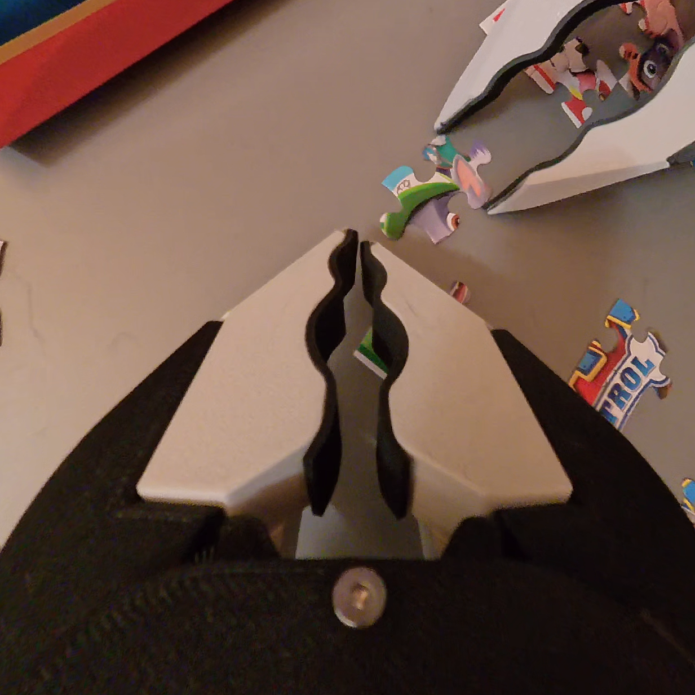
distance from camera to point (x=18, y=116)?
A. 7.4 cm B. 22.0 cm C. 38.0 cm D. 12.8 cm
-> D. 12.8 cm
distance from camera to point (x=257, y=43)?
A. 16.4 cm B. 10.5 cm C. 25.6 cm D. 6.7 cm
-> A. 16.4 cm
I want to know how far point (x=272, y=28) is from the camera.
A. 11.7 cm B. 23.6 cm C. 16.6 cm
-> C. 16.6 cm
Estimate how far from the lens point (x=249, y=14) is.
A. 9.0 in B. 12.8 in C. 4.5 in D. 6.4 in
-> D. 6.4 in
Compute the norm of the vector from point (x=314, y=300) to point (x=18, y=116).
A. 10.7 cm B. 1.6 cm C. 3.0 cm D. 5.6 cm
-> A. 10.7 cm
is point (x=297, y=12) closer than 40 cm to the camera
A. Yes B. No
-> A. Yes
